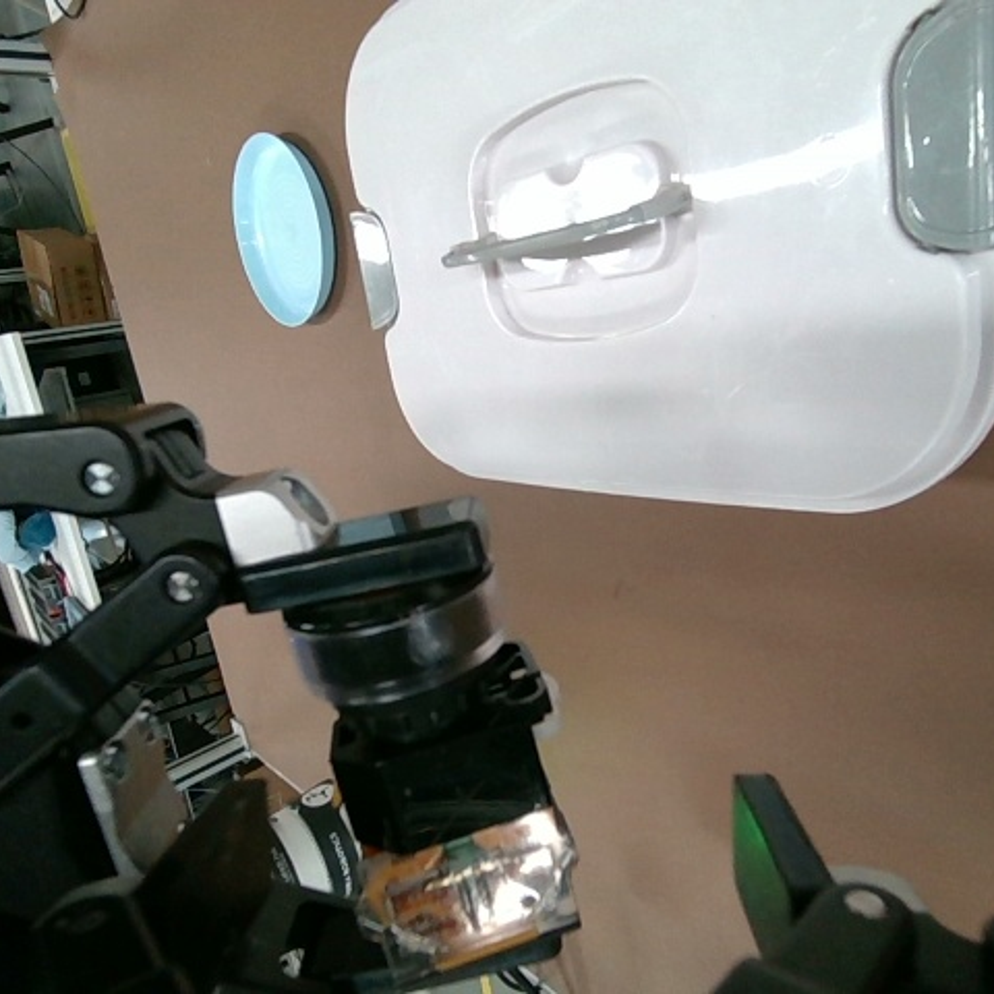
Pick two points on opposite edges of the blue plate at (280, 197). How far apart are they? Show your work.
True span ~ 18.5 cm
Edge pixels: (265, 134), (303, 325)
Span in the image = sqrt((303 - 265)**2 + (325 - 134)**2) = 195 px
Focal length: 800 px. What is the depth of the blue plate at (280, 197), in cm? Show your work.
Depth = focal length * true span / span in the image = 800 * 18.5 / 195 = 75.9 cm
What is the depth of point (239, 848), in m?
0.136
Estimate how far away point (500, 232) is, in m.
0.373
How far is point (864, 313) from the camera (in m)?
0.258
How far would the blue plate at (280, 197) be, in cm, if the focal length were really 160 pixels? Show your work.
Depth = focal length * true span / span in the image = 160 * 18.5 / 195 = 15.2 cm
